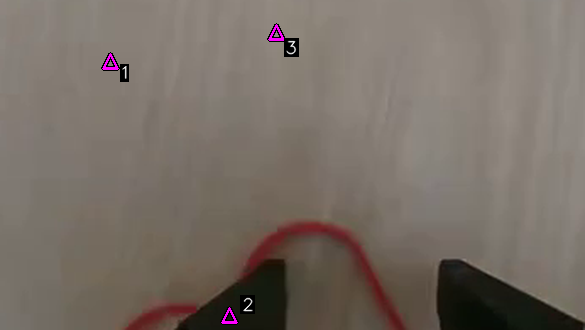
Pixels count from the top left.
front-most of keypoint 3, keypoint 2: Keypoint 2.
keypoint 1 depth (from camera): 11.3 centimeters.
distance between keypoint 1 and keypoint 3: 3.4 centimeters.
